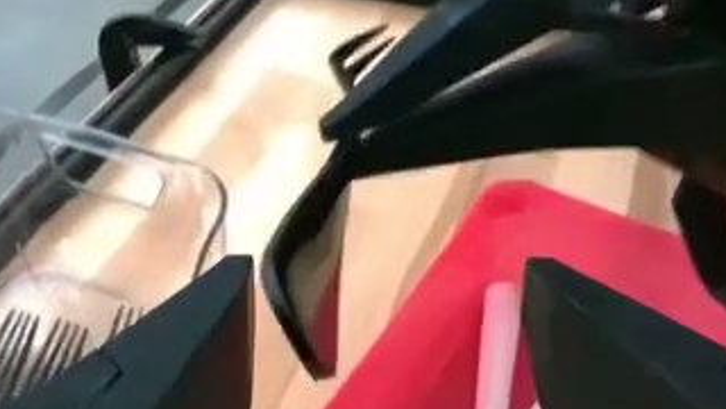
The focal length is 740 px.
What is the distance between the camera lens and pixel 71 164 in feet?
1.48

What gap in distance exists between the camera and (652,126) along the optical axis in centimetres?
14.5

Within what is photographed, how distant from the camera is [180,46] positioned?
0.53 metres

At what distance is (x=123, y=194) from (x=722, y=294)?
34.8cm

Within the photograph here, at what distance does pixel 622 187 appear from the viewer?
0.44m

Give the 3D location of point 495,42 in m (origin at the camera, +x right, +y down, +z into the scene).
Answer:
(0.026, -0.032, 0.142)

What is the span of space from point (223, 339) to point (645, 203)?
392 millimetres

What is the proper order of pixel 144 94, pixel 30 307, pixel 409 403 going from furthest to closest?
pixel 144 94, pixel 30 307, pixel 409 403

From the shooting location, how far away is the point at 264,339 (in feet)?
1.21

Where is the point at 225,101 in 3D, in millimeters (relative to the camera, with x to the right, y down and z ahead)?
(-97, -73, 510)

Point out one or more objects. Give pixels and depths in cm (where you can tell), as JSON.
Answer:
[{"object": "tines", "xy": [345, 151], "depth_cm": 15.3}, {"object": "black fork", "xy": [316, 235]}]

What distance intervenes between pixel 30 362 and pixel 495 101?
291 mm

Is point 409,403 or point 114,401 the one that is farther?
point 409,403

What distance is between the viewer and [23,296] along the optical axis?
38.8 centimetres

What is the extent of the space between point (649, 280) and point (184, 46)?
1.158ft

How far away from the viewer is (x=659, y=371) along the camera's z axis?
0.241 ft

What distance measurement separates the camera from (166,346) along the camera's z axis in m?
0.07

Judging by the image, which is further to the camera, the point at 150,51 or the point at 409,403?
the point at 150,51
